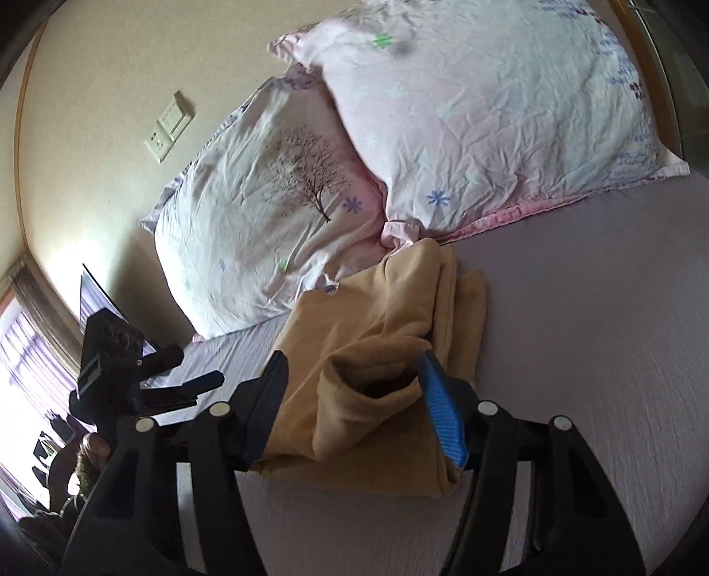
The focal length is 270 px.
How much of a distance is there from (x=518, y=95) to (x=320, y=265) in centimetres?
33.1

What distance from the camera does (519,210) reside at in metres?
0.29

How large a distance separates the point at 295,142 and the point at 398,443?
36.5cm

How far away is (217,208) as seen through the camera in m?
0.38

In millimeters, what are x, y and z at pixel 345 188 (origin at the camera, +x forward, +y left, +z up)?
(357, 10, 139)

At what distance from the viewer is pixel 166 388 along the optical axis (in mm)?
240

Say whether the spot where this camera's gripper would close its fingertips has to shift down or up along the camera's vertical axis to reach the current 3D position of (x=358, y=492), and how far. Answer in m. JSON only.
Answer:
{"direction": "down", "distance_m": 0.115}

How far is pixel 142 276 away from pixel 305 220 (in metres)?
0.85

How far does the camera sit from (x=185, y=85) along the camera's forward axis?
380 millimetres

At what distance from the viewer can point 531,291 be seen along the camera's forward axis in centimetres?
21.0

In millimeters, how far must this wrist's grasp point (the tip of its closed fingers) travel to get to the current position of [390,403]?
31

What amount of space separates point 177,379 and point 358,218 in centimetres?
58.0

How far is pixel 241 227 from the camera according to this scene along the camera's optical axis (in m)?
0.38

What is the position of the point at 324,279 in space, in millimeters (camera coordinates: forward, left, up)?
(394, 42, 14)

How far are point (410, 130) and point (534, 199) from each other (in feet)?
0.57

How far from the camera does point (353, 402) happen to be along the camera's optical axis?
5.22 inches

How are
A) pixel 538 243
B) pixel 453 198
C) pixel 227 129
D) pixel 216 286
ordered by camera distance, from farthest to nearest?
1. pixel 216 286
2. pixel 227 129
3. pixel 453 198
4. pixel 538 243

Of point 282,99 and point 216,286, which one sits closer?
point 282,99

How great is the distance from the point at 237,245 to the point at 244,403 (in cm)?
36.7

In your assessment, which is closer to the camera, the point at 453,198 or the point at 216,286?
the point at 453,198

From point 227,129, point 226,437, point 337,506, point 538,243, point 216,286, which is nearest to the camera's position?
point 226,437

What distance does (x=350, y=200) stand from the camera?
14.29 inches

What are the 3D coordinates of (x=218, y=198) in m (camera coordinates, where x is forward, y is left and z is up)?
(0.375, 0.211, 0.143)

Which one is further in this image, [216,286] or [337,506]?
[216,286]

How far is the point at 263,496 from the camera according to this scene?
0.648 ft

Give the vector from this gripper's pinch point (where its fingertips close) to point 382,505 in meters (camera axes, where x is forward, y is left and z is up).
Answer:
(0.016, -0.019, -0.113)

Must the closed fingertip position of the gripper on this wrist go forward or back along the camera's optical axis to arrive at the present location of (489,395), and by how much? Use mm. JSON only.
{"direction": "forward", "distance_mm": 40}
